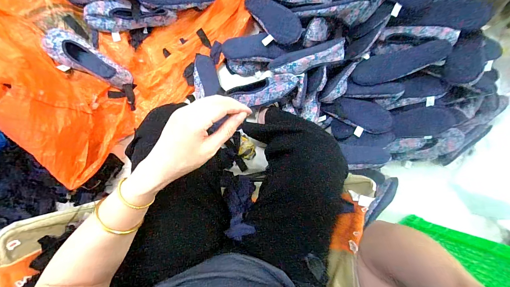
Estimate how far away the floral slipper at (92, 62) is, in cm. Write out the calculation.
Opposite edges: (42, 37), (132, 82)
Real span across the line of sight: about 30.0 cm
Apparent span = sqrt((132 - 42)^2 + (82 - 37)^2) = 101 px
Focal length: about 230 px
Depth = focal length * real span / apparent span = 230 * 30.0 / 101 = 68.3 cm
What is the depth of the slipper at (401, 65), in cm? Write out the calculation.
Opposite edges: (350, 76), (451, 50)
Real span across the line of sight: about 33.7 cm
Apparent span = sqrt((451 - 350)^2 + (76 - 50)^2) = 104 px
Depth = focal length * real span / apparent span = 230 * 33.7 / 104 = 74.5 cm
